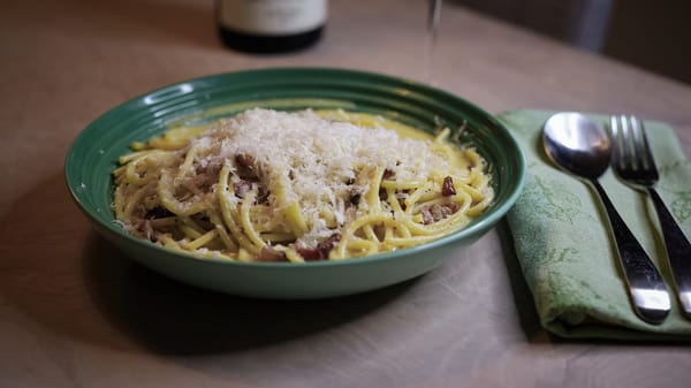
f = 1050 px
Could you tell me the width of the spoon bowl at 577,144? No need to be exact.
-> 2 in
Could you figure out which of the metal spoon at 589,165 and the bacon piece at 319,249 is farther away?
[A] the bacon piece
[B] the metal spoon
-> B
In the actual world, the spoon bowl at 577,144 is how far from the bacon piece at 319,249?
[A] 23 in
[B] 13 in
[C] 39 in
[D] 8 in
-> D
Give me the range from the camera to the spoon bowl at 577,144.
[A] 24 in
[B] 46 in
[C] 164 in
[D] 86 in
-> A
